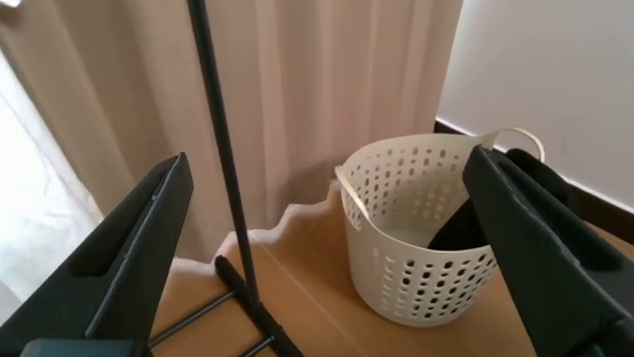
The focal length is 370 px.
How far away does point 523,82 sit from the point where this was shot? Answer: 113 centimetres
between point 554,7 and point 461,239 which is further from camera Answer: point 554,7
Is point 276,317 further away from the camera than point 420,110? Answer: no
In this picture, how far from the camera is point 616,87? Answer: 97 centimetres
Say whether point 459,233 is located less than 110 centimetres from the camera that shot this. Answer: yes
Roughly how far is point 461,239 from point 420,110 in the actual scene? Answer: 63 centimetres
